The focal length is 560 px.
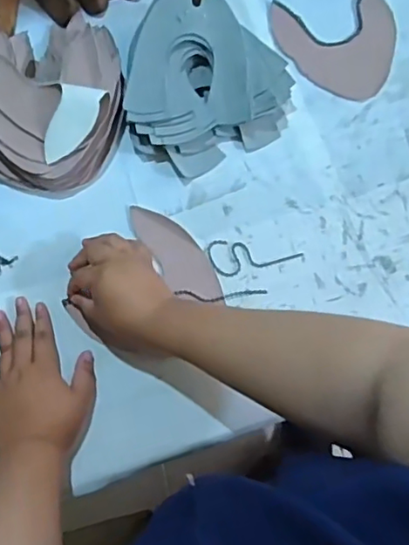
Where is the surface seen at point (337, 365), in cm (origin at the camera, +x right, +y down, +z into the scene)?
(9.8, 6.9, 44.9)

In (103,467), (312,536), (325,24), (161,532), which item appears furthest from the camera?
(325,24)

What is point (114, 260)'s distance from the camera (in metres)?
0.575

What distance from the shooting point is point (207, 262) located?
2.193 feet

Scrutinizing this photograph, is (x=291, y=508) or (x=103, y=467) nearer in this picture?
(x=291, y=508)

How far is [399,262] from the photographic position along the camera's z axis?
0.695 m

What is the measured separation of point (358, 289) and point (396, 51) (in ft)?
1.108

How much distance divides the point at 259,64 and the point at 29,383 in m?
0.455

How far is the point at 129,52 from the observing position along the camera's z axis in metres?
0.705

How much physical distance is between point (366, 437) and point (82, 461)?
0.972 feet

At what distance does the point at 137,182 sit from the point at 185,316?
0.210 metres

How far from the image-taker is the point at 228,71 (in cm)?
68.5

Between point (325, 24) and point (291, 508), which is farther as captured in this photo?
point (325, 24)

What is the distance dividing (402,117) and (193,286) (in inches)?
13.82

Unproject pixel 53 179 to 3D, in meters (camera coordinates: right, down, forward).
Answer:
(-0.179, -0.111, 0.647)

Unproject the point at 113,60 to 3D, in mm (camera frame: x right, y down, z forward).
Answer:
(-113, -265, 677)

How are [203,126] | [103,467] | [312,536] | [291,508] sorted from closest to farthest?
1. [312,536]
2. [291,508]
3. [103,467]
4. [203,126]

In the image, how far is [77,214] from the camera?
66.4 centimetres

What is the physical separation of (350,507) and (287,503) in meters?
0.039

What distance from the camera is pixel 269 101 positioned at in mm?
689

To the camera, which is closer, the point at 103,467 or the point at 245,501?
the point at 245,501

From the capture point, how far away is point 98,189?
67.5 cm

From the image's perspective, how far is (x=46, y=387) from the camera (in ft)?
1.869
